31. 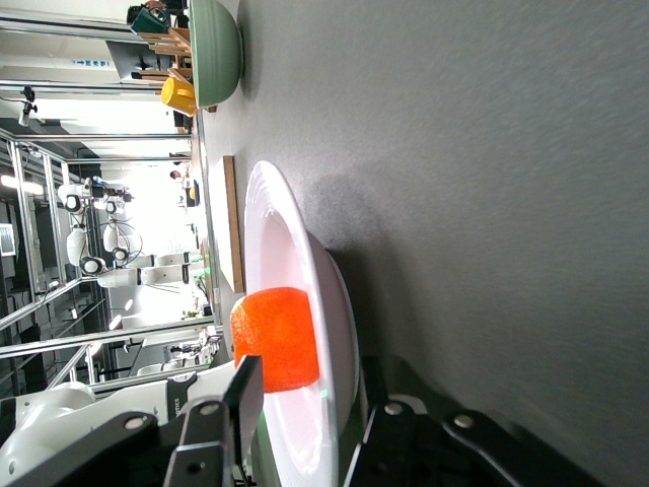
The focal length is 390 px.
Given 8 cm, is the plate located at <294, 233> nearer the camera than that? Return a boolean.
False
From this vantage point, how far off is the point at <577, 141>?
8.2 cm from the camera.
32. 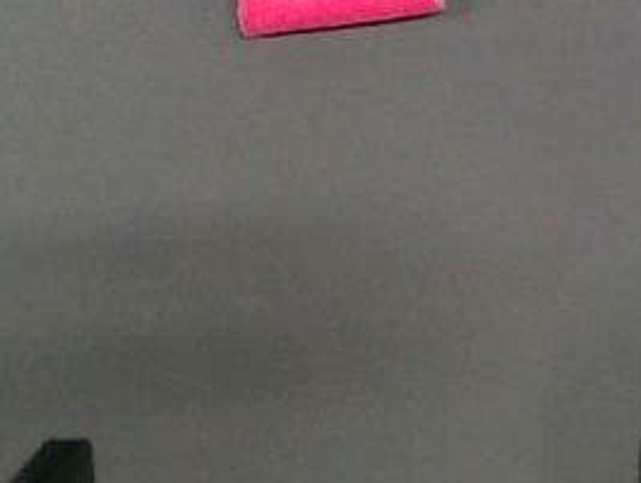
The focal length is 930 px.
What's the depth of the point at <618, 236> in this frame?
I'd estimate 57.6 cm.
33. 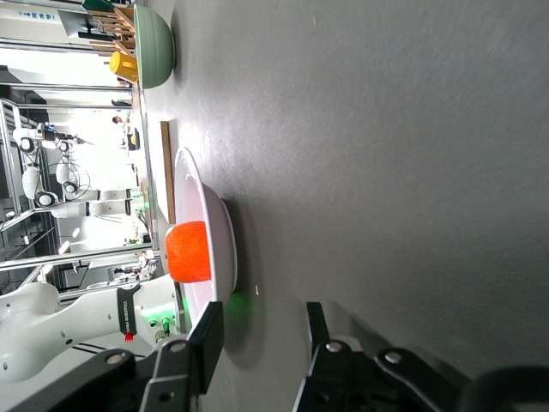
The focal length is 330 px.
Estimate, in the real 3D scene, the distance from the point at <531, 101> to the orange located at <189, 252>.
roughly 29.2 cm
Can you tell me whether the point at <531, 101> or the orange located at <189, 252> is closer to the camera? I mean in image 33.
The point at <531, 101> is in front.
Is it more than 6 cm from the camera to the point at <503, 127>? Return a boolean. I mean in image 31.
True
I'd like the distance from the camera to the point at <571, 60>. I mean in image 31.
The depth is 8.2 cm.
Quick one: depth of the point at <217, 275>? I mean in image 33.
Close to 25.9 cm.
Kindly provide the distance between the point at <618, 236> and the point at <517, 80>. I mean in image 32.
11.9 cm or so.
